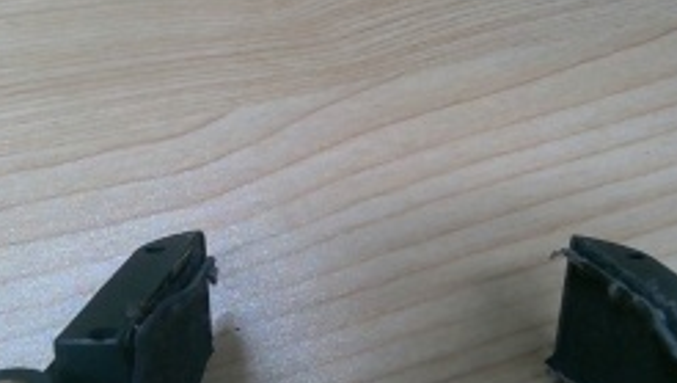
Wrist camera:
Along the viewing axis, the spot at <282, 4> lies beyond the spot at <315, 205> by 3.5cm.
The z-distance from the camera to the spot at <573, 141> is 13.5cm.
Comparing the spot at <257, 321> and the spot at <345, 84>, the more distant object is the spot at <345, 84>.
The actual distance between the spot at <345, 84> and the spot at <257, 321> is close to 6.2cm.
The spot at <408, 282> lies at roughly 11.5cm from the camera.
